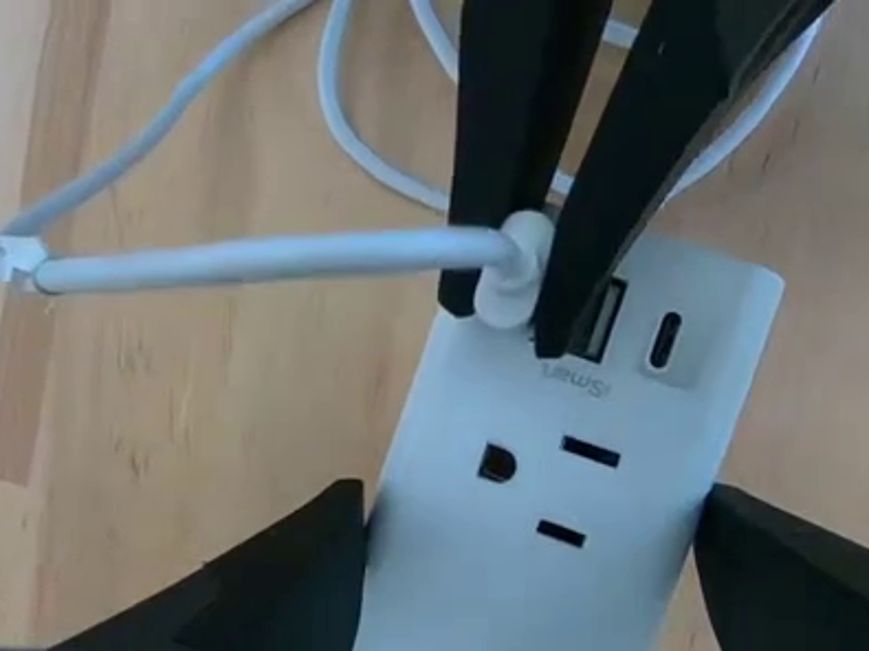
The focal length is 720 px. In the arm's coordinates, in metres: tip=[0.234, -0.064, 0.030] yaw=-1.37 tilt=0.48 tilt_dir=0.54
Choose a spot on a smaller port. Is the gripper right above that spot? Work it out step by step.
Smaller port: at (663, 341)
Spot straight below the gripper: (526, 528)
Offset right in the image: about 0.020 m
Offset up in the image: about 0.027 m
Image right, in the arm's axes = (cos(yaw), sin(yaw)) = (cos(-1.37), sin(-1.37)) = (0.199, -0.980)
Image up, in the arm's axes = (-sin(yaw), cos(yaw)) = (0.980, 0.199)
Move = offset right * image right + offset up * image up = 0.020 * (0.199, -0.980) + 0.027 * (0.980, 0.199) = (0.030, -0.014) m
Target = tip + move = (0.234, -0.064) + (0.030, -0.014) = (0.264, -0.078) m
Length of the move = sqrt(0.030^2 + (-0.014)^2) = 0.033 m
Lined up (within 0.02 m)? 0.033 >= 0.02, so no
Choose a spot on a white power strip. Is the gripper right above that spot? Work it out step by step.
White power strip: at (553, 528)
Spot straight below the gripper: (526, 528)
Offset right in the image: about 0.004 m
Offset up in the image: about 0.000 m
Image right, in the arm's axes = (cos(yaw), sin(yaw)) = (cos(-1.37), sin(-1.37)) = (0.199, -0.980)
Image up, in the arm's axes = (-sin(yaw), cos(yaw)) = (0.980, 0.199)
Move = offset right * image right + offset up * image up = 0.004 * (0.199, -0.980) + 0.000 * (0.980, 0.199) = (0.001, -0.004) m
Target = tip + move = (0.234, -0.064) + (0.001, -0.004) = (0.235, -0.068) m
Length of the move = sqrt(0.001^2 + (-0.004)^2) = 0.004 m
Lined up (within 0.02 m)? 0.004 < 0.02, so yes
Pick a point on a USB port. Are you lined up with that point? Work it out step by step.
USB port: at (606, 324)
Spot straight below the gripper: (526, 528)
Offset right in the image: about 0.012 m
Offset up in the image: about 0.029 m
Image right, in the arm's axes = (cos(yaw), sin(yaw)) = (cos(-1.37), sin(-1.37)) = (0.199, -0.980)
Image up, in the arm's axes = (-sin(yaw), cos(yaw)) = (0.980, 0.199)
Move = offset right * image right + offset up * image up = 0.012 * (0.199, -0.980) + 0.029 * (0.980, 0.199) = (0.031, -0.006) m
Target = tip + move = (0.234, -0.064) + (0.031, -0.006) = (0.265, -0.070) m
Length of the move = sqrt(0.031^2 + (-0.006)^2) = 0.032 m
Lined up (within 0.02 m)? 0.032 >= 0.02, so no
